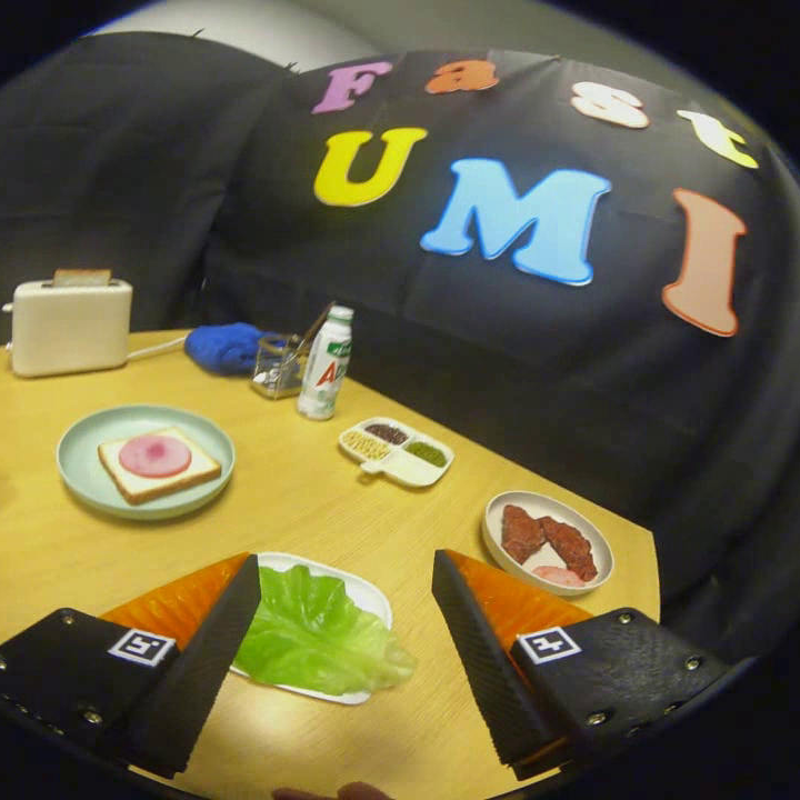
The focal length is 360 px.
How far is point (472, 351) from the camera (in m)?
0.653
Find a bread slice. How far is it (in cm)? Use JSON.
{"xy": [82, 277], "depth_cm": 47.1}
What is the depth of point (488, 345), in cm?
63.3
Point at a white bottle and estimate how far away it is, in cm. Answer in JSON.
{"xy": [328, 362], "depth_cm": 53.5}
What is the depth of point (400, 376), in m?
0.754
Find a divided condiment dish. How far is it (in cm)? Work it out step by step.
Pixel: (396, 450)
Edge pixels: (346, 430), (443, 476)
Size in pixels = sqrt((443 - 346)**2 + (476 - 430)**2) = 107 px
True size ~ 15.5 cm
Depth = focal length * true size / size in pixels = 360 * 15.5 / 107 = 52.1 cm
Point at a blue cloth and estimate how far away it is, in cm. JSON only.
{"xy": [226, 346], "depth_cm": 63.3}
